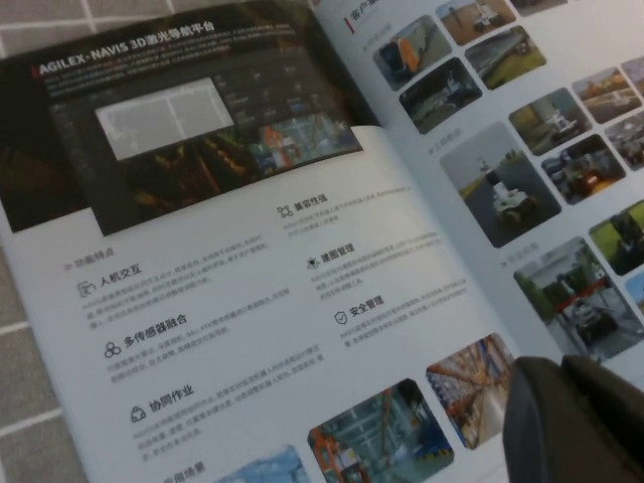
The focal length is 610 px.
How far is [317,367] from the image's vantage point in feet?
1.011

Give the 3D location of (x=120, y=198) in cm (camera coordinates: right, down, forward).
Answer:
(-10.3, -3.0, 31.9)

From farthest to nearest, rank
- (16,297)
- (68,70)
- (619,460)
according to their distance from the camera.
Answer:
(68,70), (16,297), (619,460)

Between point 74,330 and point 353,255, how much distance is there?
5.86 inches

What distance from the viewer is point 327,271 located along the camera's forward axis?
33.4 centimetres

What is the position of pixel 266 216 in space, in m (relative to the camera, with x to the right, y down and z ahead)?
(-0.029, -0.022, 0.340)

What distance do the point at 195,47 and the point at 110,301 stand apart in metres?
0.172

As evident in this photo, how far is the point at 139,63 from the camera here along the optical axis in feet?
1.185

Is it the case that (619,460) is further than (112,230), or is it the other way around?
(112,230)

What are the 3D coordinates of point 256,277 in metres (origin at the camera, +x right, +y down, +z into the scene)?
(-0.033, 0.012, 0.323)

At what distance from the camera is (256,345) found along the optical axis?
30.5cm

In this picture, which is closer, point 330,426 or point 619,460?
point 619,460

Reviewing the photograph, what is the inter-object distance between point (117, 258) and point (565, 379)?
249mm

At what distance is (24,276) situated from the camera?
11.42 inches

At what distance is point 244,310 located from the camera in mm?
312

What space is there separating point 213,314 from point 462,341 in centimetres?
13.8

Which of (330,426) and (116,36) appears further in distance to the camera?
(116,36)

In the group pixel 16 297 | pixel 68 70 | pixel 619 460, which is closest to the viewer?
pixel 619 460

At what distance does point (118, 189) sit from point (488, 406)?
8.96 inches

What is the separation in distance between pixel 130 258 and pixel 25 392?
0.078 meters

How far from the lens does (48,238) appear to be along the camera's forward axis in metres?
0.300

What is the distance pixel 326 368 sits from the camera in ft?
1.014

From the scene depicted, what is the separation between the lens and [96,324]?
28.9 cm
